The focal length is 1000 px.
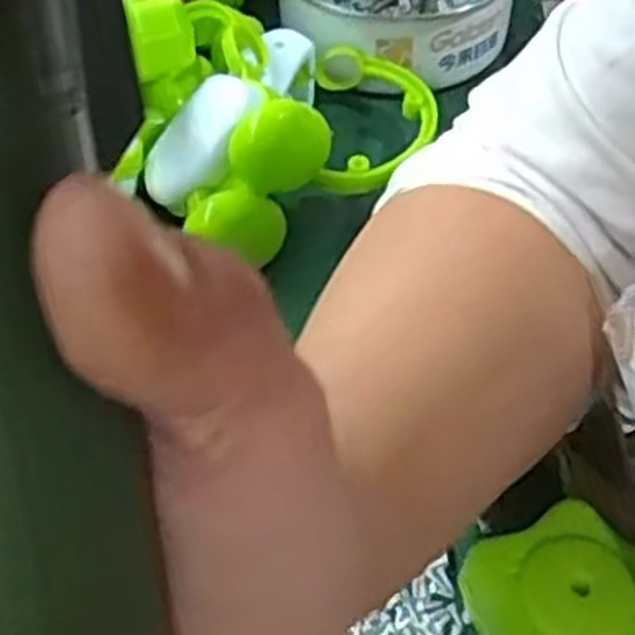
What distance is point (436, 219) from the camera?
30.9 centimetres

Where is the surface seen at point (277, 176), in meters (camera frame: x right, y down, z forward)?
(-0.018, -0.063, 0.445)

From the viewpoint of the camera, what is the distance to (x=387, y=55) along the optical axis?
52.8 centimetres

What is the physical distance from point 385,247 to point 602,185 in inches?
2.80

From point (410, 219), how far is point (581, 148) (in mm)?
57

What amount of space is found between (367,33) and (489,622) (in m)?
0.318

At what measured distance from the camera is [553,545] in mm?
332

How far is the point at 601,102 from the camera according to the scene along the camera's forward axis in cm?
29.4

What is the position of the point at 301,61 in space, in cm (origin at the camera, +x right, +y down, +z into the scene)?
(-0.8, -13.0, 50.1)

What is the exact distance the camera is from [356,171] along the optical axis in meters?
0.475

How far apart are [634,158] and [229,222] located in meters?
0.200

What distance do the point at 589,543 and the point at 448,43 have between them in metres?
0.294

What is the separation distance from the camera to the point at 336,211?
0.473 meters

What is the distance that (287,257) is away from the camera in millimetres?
468

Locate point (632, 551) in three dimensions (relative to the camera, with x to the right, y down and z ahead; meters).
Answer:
(0.100, 0.074, 0.328)

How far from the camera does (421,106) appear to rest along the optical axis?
50.9cm

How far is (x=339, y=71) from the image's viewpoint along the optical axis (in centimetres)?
53.4
